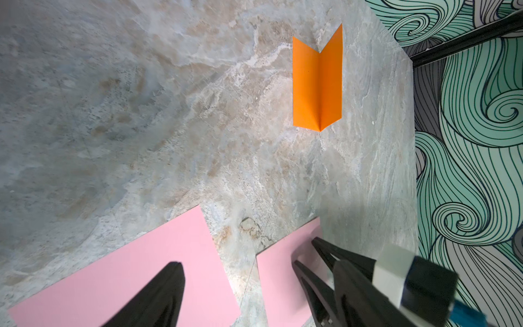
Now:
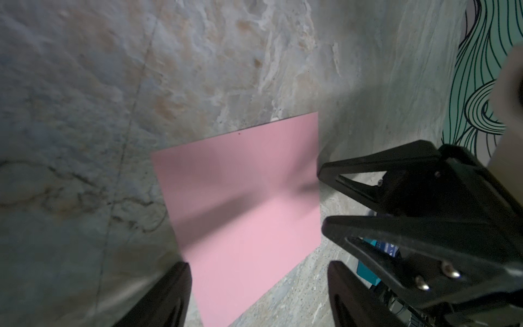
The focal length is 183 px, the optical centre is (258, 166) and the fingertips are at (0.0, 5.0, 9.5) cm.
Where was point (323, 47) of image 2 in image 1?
[332, 183]
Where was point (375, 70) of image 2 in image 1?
[358, 193]
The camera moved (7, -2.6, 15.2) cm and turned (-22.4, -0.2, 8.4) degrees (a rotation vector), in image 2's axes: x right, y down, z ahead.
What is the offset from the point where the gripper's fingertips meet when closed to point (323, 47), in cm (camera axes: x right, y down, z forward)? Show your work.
Match in image 1: (332, 183)
Lens distortion: small, but non-square pixels can throw off triangulation
Depth by eye ~ 13.5 cm
Right of the camera ~ 4.8 cm
Down from the camera ~ -8.2 cm
Offset = (right, down, depth) - fingertips = (4.8, -8.2, 13.5) - (0.0, 5.0, 9.5) = (4.8, -13.2, 4.0) cm
Between the fingers? no
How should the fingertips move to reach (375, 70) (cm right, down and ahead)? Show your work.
Match in image 1: (358, 193)
Lens distortion: small, but non-square pixels can throw off triangulation
Depth by eye ~ 18.8 cm
Right of the camera ~ 12.0 cm
Down from the camera ~ -9.2 cm
Offset = (right, down, depth) - fingertips = (12.0, -9.2, 18.8) - (0.0, 5.0, 9.5) = (12.0, -14.2, 9.3) cm
Between the fingers? no
